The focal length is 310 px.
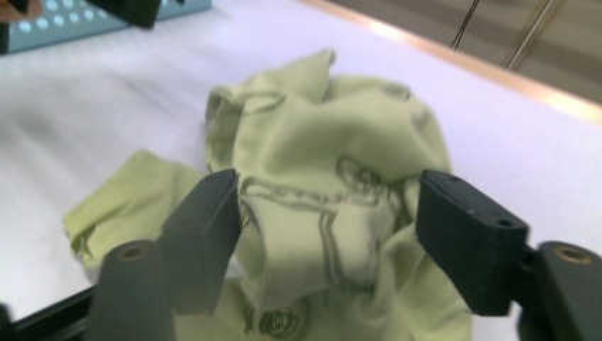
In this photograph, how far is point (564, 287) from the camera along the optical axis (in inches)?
2.06

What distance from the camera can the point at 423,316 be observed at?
0.15 m

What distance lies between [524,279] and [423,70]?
353mm

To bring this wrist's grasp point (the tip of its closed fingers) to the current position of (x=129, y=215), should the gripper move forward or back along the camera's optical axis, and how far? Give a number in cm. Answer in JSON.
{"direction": "forward", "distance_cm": 7.3}

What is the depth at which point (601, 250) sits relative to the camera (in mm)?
209

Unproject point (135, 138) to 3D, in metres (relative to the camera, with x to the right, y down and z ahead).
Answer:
(-0.132, -0.025, 0.246)

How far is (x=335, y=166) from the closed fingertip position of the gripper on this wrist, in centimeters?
1.4

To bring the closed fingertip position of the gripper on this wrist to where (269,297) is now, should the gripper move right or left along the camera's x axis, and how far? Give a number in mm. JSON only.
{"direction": "left", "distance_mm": 18}

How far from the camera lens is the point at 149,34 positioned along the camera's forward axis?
1.220 ft

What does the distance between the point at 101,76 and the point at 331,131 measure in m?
0.29

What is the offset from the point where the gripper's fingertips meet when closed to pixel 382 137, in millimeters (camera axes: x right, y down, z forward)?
(22, -18, 3)

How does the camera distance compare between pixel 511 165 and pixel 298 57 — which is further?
pixel 298 57

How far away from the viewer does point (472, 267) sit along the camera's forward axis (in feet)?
0.23

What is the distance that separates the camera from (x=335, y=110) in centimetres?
11.9

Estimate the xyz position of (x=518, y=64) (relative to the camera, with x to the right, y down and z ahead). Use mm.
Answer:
(887, -424, 1242)

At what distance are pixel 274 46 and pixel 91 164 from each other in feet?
0.81

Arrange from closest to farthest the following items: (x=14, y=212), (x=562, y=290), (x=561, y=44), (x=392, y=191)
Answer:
(x=562, y=290), (x=392, y=191), (x=14, y=212), (x=561, y=44)

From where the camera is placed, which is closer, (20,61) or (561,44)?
(20,61)

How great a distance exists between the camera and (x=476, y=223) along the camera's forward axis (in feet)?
0.23

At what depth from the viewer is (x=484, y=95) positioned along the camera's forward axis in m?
0.34

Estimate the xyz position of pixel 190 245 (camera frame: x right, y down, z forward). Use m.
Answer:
(-0.022, 0.016, 0.063)

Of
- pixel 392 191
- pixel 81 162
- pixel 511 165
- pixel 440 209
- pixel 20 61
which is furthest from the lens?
pixel 20 61

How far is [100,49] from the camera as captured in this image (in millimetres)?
338

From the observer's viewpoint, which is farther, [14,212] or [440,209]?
[14,212]

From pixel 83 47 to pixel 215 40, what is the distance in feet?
0.47

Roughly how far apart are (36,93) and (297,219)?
12.12 inches

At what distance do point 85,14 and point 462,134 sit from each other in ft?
1.35
